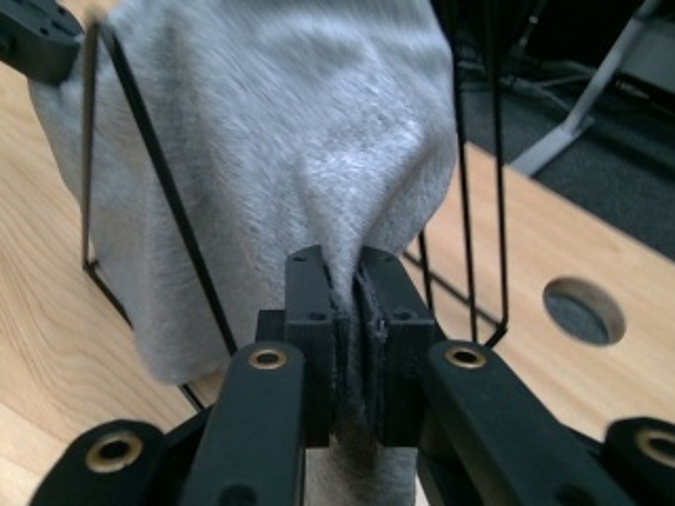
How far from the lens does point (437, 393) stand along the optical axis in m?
0.066

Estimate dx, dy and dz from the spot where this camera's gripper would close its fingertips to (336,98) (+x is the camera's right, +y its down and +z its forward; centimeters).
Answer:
(0.0, -4.8, 1.1)

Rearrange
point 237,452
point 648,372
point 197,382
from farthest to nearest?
point 648,372
point 197,382
point 237,452

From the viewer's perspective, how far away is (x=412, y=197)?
4.56 inches

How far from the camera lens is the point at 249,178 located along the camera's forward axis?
11.5 centimetres

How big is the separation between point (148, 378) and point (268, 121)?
0.537 feet

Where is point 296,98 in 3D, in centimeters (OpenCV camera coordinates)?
(-1.1, -4.2, 12.4)

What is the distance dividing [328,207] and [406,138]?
0.028 metres

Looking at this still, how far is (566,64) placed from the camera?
5.917 feet

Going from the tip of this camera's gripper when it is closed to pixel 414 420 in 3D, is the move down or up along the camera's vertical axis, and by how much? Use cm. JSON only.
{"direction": "down", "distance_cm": 2.2}

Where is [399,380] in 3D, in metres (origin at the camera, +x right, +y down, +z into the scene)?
(0.010, 0.021, 0.077)

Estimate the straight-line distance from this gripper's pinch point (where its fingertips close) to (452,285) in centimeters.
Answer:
19.2

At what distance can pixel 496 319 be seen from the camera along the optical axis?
28.0 cm

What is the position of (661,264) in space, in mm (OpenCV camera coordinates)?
(220, 8, 330)

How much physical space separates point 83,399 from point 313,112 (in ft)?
0.603

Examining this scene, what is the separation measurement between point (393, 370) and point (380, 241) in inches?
1.56

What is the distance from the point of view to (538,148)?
144.9 centimetres

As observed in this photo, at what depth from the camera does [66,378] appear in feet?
0.715

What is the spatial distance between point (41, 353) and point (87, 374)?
28 mm

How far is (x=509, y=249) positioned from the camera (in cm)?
31.8

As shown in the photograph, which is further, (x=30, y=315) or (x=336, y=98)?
(x=30, y=315)

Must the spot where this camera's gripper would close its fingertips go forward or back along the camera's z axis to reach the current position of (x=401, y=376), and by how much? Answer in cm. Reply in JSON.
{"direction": "back", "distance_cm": 3.6}

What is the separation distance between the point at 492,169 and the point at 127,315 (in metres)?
0.284

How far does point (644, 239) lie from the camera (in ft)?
4.281

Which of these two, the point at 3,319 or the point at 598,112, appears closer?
the point at 3,319

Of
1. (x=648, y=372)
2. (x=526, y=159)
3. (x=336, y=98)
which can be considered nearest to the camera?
(x=336, y=98)
